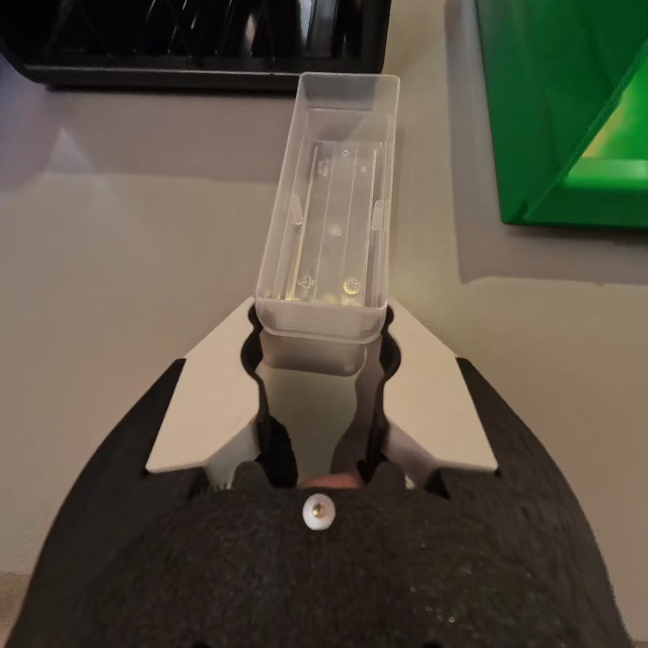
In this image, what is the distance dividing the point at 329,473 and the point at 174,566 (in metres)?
0.10

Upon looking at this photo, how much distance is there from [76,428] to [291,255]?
14.6 centimetres

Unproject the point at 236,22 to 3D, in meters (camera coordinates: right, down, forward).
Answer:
(-0.064, -0.220, 0.199)

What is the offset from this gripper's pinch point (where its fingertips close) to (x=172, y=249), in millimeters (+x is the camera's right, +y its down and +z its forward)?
(-94, -32, 18)

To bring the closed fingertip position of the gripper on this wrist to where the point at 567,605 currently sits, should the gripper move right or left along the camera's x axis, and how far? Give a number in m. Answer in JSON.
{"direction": "right", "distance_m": 0.039}

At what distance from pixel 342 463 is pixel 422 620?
0.10 meters

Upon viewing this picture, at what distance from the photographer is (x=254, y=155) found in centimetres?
19.0

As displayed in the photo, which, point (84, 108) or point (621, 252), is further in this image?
point (84, 108)

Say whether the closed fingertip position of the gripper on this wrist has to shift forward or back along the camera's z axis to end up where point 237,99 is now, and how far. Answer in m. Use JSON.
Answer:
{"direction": "forward", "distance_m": 0.054}

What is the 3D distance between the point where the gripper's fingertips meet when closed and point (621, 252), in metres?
0.18

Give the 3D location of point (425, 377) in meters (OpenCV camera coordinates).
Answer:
(0.031, 0.016, 0.083)

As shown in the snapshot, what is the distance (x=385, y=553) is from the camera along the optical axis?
4.4cm

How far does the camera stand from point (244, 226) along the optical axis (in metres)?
0.17

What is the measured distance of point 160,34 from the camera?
7.61 inches

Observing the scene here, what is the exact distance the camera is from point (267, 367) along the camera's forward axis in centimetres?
14.7

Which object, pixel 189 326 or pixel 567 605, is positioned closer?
pixel 567 605

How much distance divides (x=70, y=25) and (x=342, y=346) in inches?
12.03

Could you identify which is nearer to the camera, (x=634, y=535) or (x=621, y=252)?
(x=634, y=535)

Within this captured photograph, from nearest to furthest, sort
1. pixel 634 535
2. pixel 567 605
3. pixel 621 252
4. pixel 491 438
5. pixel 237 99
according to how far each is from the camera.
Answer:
1. pixel 567 605
2. pixel 491 438
3. pixel 634 535
4. pixel 621 252
5. pixel 237 99

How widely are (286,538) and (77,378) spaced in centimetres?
16.3

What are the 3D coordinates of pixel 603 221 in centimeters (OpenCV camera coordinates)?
(13.8, -5.1, 13.4)

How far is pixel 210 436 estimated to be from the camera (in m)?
0.07

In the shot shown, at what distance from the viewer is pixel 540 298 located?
0.15 m

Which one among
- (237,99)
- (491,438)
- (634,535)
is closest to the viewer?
(491,438)

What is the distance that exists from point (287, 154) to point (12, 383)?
0.636 feet

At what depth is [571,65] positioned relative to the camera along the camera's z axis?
0.364 ft

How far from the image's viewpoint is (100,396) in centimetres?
14.5
